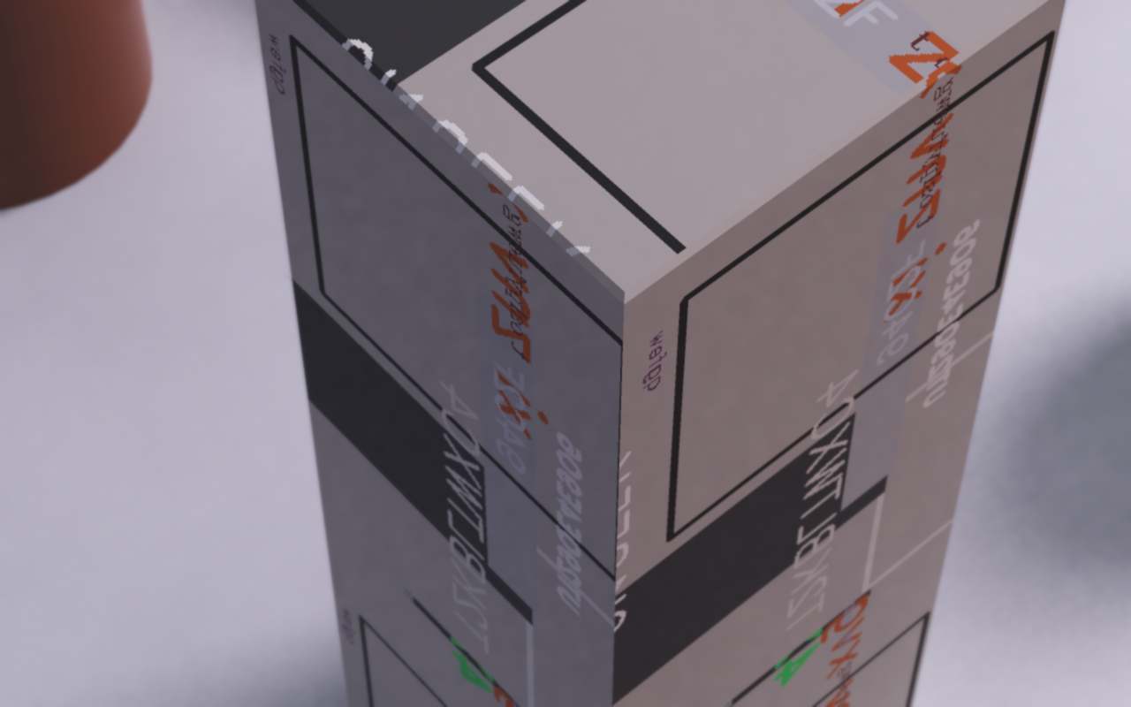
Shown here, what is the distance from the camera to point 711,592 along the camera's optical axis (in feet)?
1.274

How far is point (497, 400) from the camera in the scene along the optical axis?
0.359 m

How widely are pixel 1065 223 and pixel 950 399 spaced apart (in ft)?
0.579

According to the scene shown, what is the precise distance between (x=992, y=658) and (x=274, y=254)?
0.164 meters

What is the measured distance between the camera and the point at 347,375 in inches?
15.70

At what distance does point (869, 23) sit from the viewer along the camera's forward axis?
0.335 m

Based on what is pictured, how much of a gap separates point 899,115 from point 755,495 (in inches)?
2.64

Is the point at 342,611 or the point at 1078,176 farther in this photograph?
the point at 1078,176

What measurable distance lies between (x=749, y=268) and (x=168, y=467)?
233 mm

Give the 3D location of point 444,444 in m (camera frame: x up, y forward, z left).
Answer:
(-0.012, 0.383, 0.016)

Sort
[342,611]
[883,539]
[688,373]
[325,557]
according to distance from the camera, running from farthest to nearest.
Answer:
[325,557] > [342,611] > [883,539] > [688,373]

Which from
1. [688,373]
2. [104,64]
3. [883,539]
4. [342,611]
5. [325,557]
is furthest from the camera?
[104,64]

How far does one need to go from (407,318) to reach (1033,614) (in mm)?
193

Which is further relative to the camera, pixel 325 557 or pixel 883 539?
pixel 325 557

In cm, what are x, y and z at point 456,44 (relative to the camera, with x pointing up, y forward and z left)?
(3.6, 33.3, 1.3)

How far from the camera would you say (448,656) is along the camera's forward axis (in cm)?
43.6

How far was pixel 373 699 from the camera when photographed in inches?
19.05

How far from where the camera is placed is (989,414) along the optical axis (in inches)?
21.45

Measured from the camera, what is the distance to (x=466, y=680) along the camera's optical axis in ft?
1.431

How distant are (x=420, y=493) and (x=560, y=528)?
1.64 inches

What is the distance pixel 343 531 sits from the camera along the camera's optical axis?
17.43 inches

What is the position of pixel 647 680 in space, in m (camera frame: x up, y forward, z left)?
(-0.045, 0.393, -0.011)

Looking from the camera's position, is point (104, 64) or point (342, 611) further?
point (104, 64)
